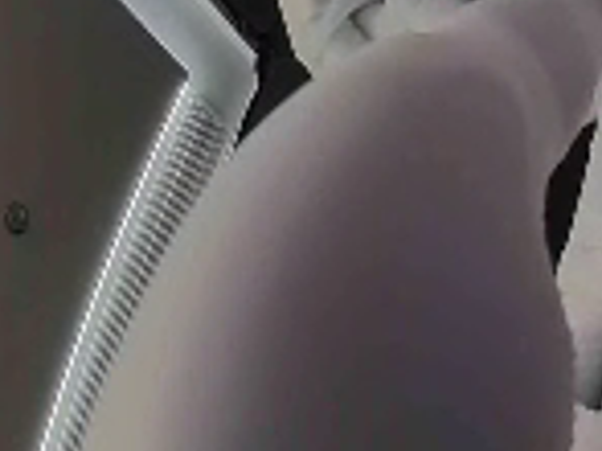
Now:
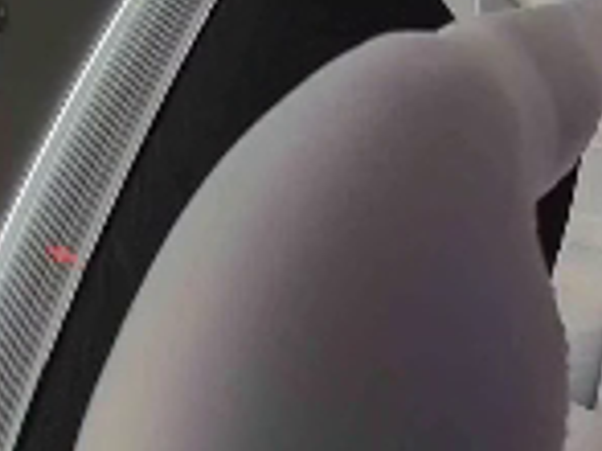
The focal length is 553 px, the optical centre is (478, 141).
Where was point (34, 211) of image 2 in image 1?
[78, 401]
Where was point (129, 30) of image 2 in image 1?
[148, 210]
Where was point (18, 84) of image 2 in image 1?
[47, 280]
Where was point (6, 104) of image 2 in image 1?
[37, 302]
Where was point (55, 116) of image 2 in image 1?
[87, 306]
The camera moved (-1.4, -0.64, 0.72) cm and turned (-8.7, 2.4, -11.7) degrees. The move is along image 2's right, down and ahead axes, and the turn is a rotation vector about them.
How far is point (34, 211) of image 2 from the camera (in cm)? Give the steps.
In image 1: (78, 401)
Lens distortion: too large to triangulate
Depth ≈ 104.5 cm
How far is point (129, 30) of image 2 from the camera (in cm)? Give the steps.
In image 1: (148, 210)
Lens distortion: too large to triangulate
Depth ≈ 123.5 cm
